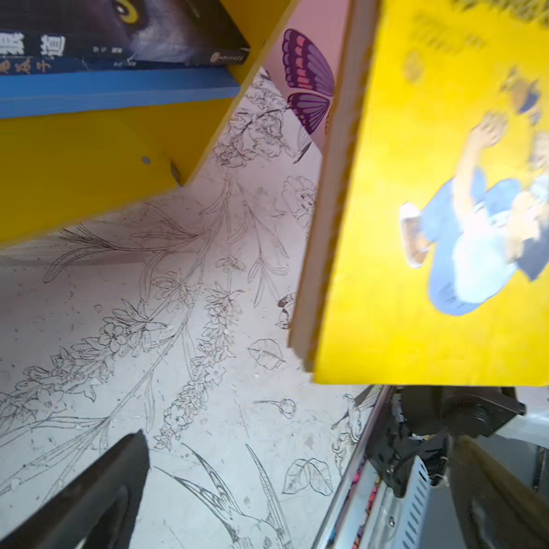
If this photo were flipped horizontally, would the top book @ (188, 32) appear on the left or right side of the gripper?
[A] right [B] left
A
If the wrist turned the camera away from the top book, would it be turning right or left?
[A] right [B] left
A
